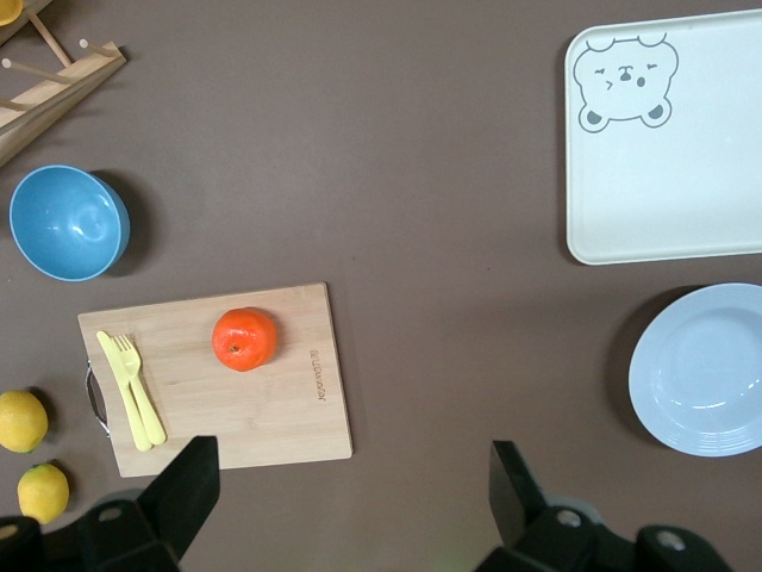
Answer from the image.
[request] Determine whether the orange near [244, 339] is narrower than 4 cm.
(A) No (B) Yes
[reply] A
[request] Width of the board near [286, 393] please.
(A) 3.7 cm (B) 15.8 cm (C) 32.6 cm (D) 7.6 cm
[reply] C
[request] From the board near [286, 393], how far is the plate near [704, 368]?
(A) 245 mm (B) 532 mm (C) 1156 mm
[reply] B
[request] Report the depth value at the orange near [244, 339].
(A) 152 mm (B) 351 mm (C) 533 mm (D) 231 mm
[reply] C
